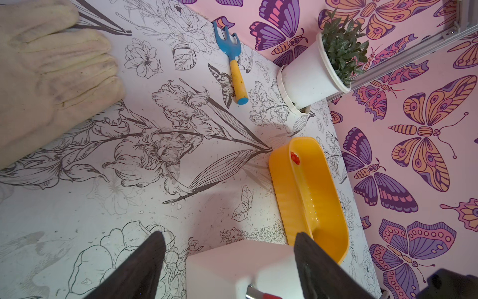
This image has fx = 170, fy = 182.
The lateral offset of the yellow handle @ (x=238, y=82) from the gripper fingertips is 16 millimetres to the right.
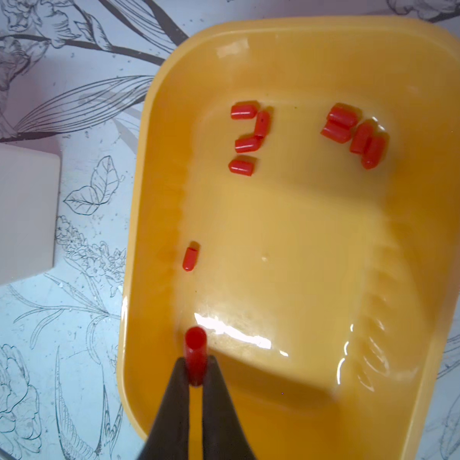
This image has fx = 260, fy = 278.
The lateral offset of the yellow tray @ (x=320, y=291) from the gripper fingertips is 91 millimetres to the right.
